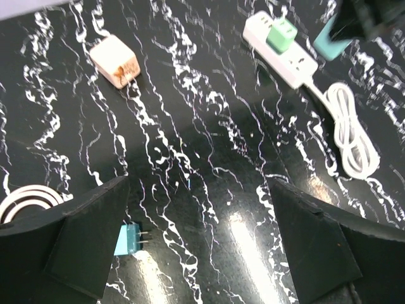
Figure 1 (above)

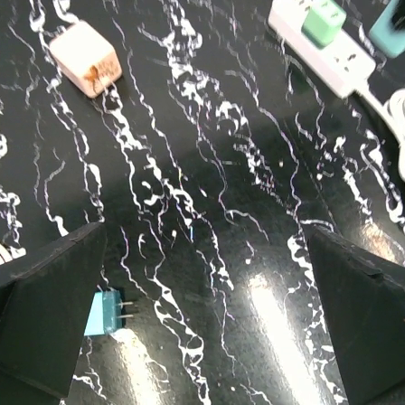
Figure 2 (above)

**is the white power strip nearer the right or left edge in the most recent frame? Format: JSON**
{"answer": "right"}

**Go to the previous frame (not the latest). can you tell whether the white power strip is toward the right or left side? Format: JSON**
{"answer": "right"}

